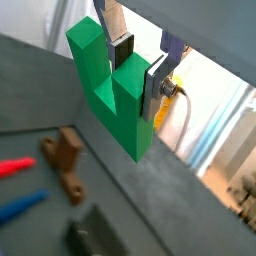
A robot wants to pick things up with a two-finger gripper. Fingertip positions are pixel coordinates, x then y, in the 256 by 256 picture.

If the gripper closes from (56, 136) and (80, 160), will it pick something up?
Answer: Yes

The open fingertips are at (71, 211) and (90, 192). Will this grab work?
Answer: No

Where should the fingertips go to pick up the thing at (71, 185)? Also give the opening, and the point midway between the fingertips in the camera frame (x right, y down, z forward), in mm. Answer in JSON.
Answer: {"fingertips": [[55, 136], [79, 162]], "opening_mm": 86, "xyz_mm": [-151, 39, 408]}

